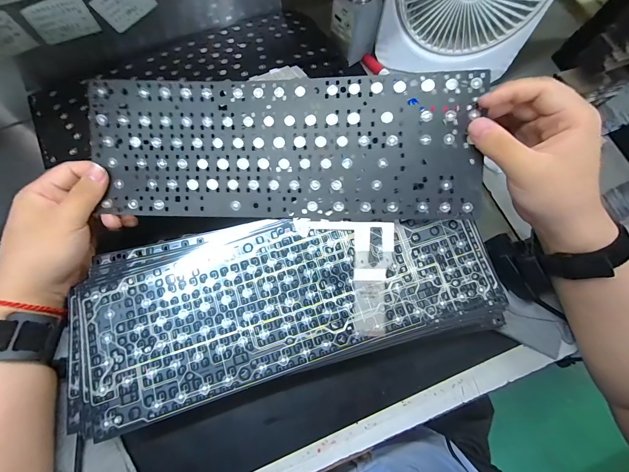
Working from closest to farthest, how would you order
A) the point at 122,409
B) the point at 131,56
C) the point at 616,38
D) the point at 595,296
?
the point at 122,409 < the point at 595,296 < the point at 616,38 < the point at 131,56

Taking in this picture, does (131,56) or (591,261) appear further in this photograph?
(131,56)

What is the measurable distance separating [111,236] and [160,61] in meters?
0.24

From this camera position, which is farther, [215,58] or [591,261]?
[215,58]

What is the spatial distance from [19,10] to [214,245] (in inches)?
12.94

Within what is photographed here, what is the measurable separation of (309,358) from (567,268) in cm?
24.0

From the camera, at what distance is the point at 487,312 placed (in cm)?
25.4

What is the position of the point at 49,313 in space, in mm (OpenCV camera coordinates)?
(-228, 66, 246)

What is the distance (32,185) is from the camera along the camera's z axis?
25.2cm

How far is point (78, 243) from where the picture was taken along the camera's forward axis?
24.9 centimetres

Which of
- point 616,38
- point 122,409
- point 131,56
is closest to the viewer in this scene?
point 122,409

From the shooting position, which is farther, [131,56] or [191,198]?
[131,56]

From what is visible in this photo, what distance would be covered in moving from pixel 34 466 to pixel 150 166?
0.26 metres

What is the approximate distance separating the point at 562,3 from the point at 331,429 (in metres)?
0.81

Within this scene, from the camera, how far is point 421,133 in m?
0.24

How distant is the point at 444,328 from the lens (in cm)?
25.2

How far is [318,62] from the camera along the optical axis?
0.37 m

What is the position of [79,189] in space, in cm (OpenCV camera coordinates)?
(-20.6, -4.1, 25.0)

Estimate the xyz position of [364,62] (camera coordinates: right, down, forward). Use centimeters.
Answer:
(7.8, -27.1, 44.7)

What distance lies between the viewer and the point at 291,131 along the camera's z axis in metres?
0.26

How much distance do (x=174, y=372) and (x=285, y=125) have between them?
22.9 cm

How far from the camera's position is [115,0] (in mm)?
327

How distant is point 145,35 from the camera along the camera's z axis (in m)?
0.40
